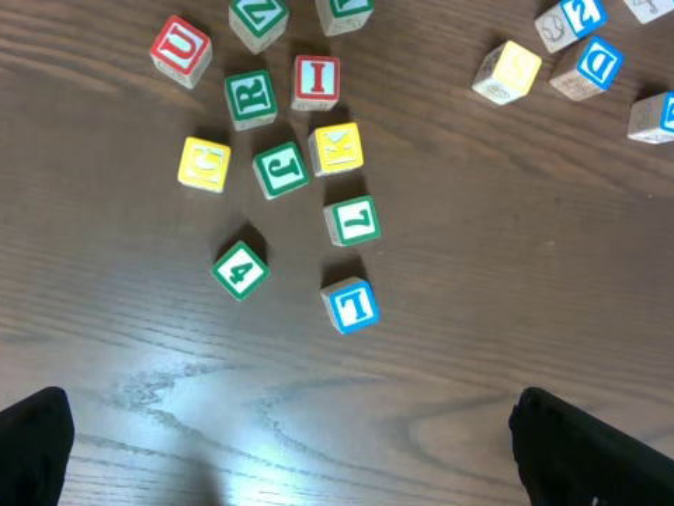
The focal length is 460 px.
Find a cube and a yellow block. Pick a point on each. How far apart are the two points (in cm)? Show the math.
Cube: pixel (664, 113), depth ≈ 34.2 cm
Yellow block: pixel (202, 166), depth ≈ 30.4 cm
Gap across the image ≈ 34.6 cm
Depth gap = 34.2 - 30.4 = 3.8 cm
Distance = sqrt(gap across the image^2 + depth gap^2) = sqrt(34.6^2 + 3.8^2) = 34.8 cm
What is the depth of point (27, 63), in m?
0.315
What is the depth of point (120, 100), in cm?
32.4
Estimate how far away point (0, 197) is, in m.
0.317
